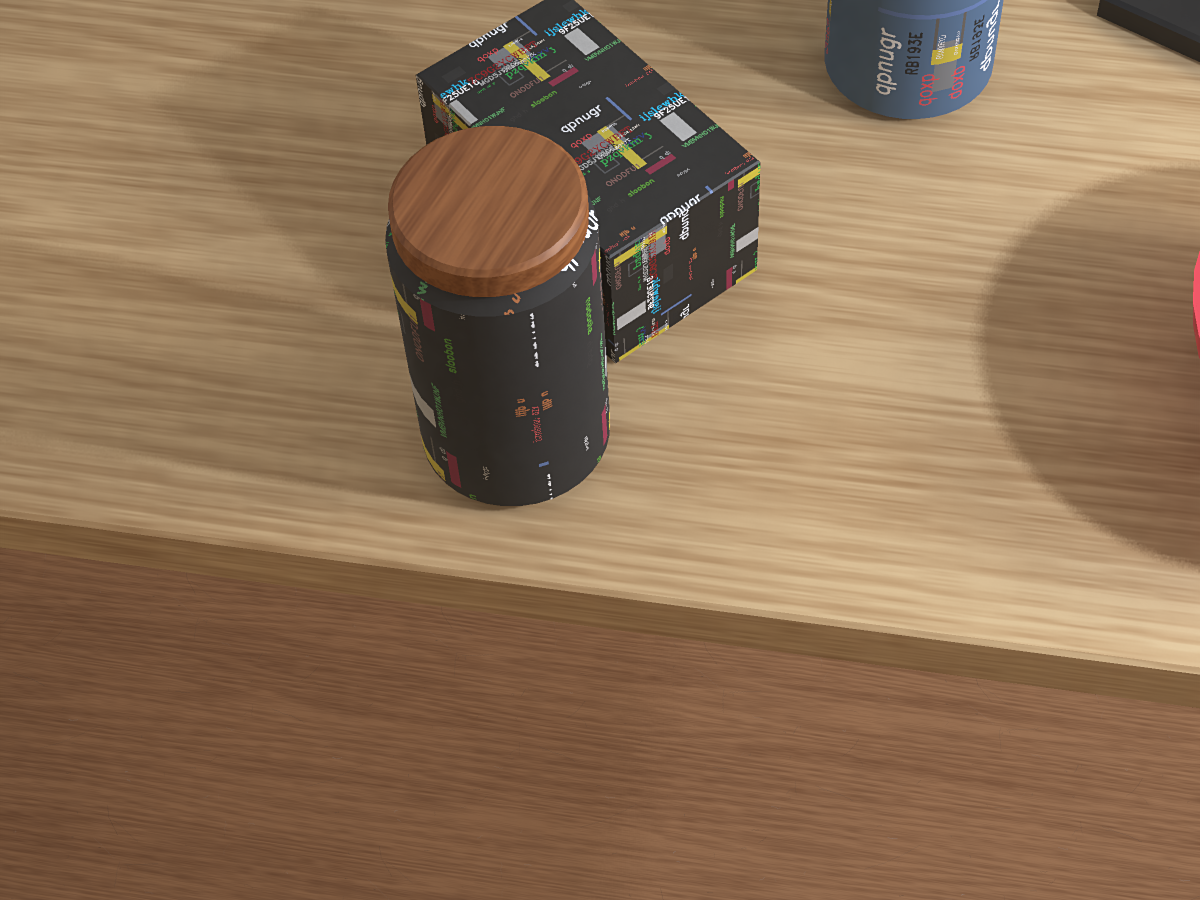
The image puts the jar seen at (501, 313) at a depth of 30 in.
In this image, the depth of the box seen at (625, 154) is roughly 35 in.
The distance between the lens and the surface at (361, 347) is 36 in.
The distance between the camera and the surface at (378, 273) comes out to 37 in.
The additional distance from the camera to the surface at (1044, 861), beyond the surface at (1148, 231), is 28 in.
